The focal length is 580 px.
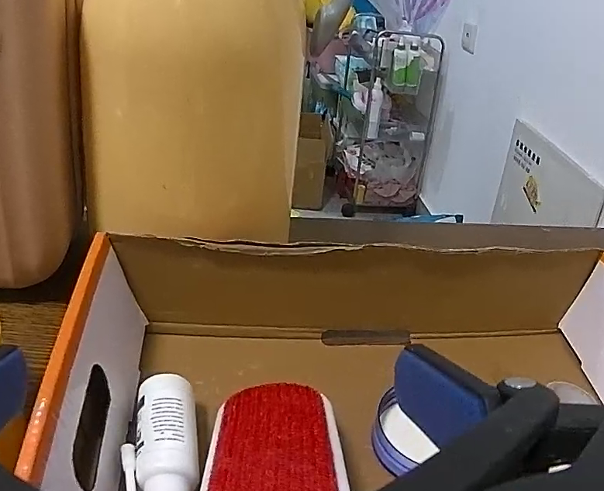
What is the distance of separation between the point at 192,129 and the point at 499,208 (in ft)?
4.35

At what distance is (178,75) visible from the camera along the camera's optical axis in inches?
11.44

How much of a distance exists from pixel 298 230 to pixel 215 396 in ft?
0.63

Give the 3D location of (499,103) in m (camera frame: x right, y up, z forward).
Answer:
(0.560, 0.382, 1.520)

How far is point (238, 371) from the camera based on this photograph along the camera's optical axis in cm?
32.4

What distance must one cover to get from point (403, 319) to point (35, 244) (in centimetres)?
23.2

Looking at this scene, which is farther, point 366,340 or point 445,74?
point 445,74

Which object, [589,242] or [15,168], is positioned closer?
[15,168]

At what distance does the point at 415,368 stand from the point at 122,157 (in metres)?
0.23

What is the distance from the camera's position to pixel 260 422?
0.24 meters

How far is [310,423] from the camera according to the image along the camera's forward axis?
0.24 metres

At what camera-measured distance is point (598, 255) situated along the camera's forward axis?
35.7 cm

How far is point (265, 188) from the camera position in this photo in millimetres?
353

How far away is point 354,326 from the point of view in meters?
0.36

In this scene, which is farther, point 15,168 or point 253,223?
point 253,223

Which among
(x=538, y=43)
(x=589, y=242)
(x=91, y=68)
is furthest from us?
(x=538, y=43)

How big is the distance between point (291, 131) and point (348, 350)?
140 mm

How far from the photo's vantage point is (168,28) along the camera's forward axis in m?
0.28

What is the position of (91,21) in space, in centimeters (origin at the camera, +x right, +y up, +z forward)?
(-11.2, 12.2, 28.4)

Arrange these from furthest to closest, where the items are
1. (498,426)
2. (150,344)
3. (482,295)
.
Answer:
(482,295) → (150,344) → (498,426)

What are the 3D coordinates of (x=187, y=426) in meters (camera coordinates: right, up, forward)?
(-0.051, -0.084, 0.255)

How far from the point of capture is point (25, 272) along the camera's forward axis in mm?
332

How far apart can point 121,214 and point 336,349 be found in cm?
15.3
